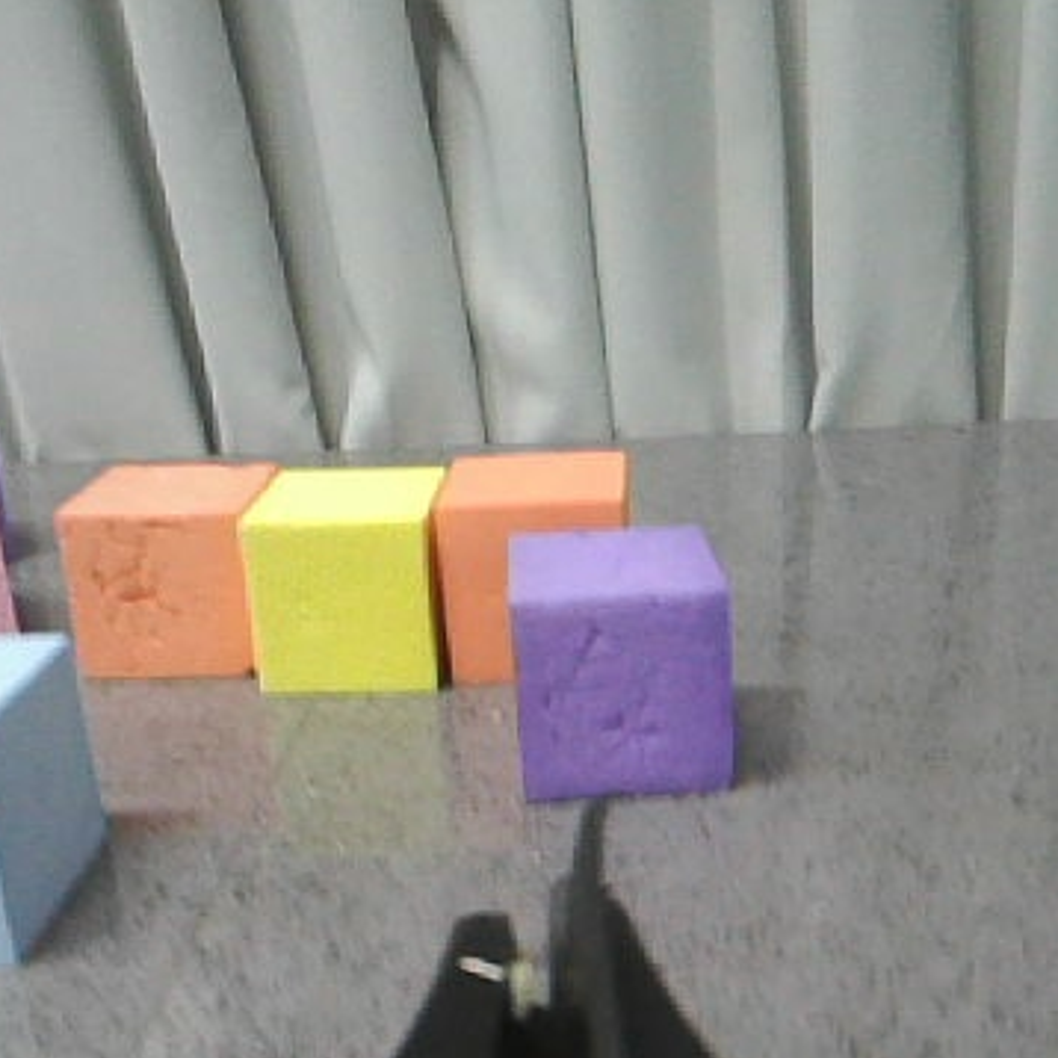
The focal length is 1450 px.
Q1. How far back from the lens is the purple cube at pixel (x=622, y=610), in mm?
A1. Approx. 380 mm

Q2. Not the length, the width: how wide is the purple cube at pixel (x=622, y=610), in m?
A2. Approx. 0.056 m

